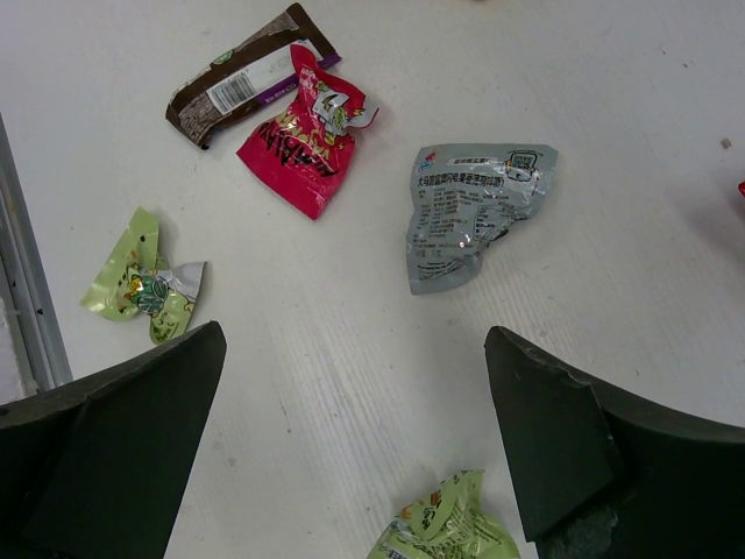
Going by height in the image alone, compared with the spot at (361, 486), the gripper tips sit higher.
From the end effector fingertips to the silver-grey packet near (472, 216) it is 15.1 cm.
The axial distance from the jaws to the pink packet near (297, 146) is 19.6 cm.
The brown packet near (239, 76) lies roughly 26.0 cm from the fingertips.
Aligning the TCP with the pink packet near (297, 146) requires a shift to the left.
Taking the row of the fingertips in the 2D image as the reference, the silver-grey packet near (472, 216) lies above it.
